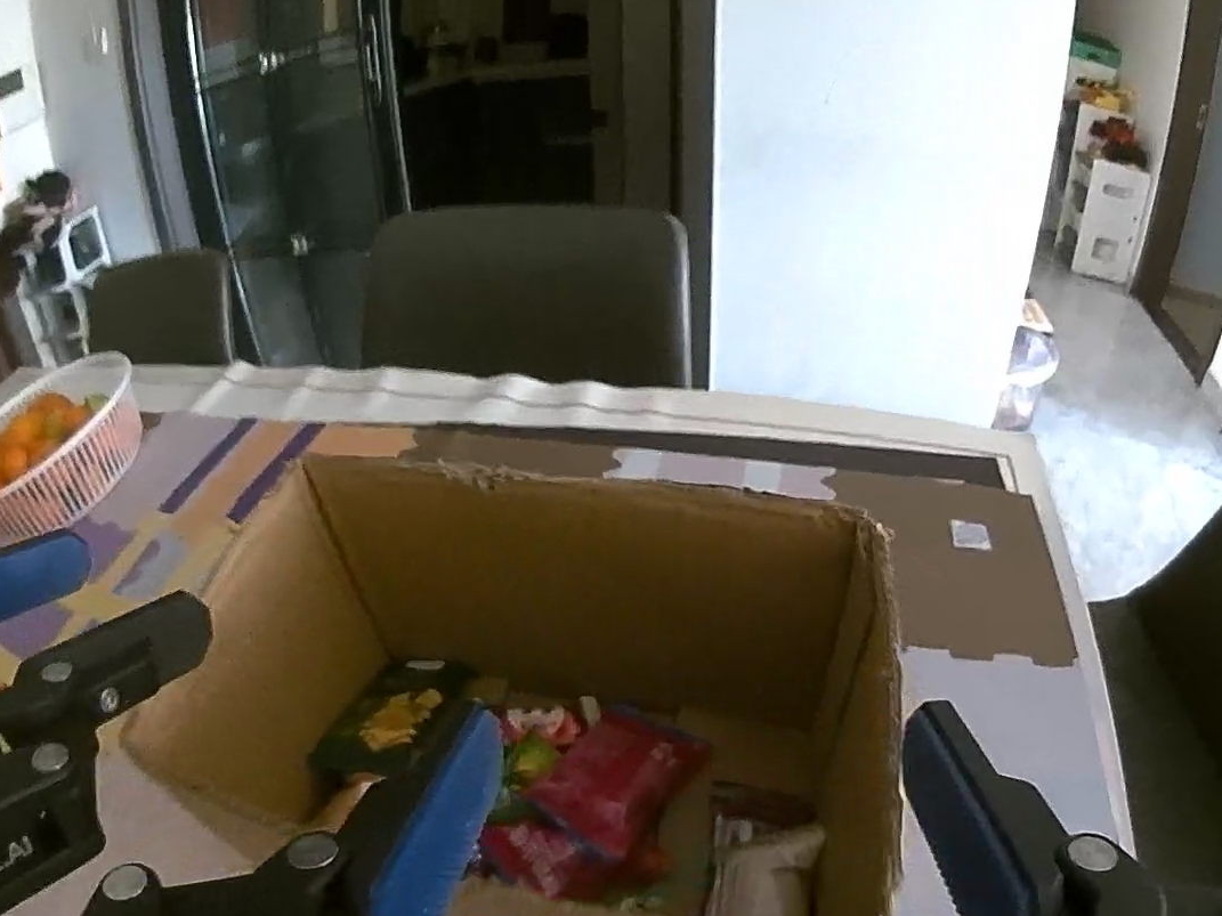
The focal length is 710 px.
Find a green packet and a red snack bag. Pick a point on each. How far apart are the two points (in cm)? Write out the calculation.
Green packet: at (403, 698), depth ≈ 29.8 cm
Red snack bag: at (612, 786), depth ≈ 27.0 cm
Offset across the image ≈ 10.5 cm
Depth offset = 29.8 - 27.0 = 2.8 cm
Straight-line distance = √(offset across the image² + depth offset²) = √(10.5² + 2.8²) = 10.9 cm
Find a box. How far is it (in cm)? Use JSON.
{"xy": [745, 616], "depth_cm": 27.4}
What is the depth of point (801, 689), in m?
0.30
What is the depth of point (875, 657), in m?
0.21
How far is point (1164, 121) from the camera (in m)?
2.27
